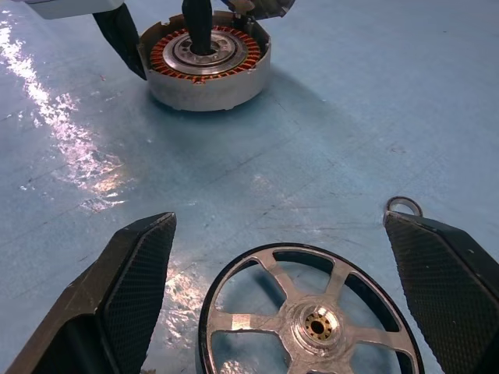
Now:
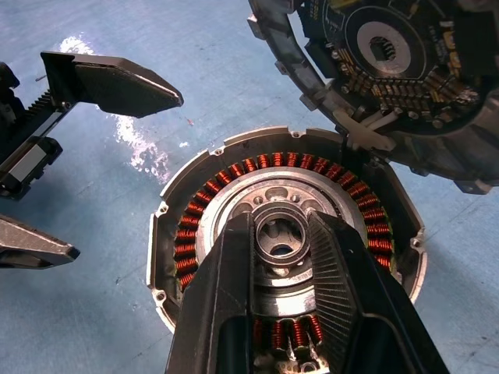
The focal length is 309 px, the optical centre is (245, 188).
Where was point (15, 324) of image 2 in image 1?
out of view
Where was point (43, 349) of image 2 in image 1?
out of view
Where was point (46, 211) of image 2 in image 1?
out of view
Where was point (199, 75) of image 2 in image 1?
hidden
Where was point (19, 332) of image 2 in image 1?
out of view
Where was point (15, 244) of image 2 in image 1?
out of view
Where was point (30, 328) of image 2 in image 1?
out of view
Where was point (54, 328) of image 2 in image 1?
out of view
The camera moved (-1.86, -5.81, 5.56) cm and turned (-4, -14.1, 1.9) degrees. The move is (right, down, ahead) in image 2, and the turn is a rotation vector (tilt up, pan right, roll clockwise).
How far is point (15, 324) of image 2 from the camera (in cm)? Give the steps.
In image 1: out of view, so can't triangulate
Depth by eye: about 13.5 cm
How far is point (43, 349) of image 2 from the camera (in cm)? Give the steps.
In image 1: out of view, so can't triangulate
Depth by eye: about 12.7 cm
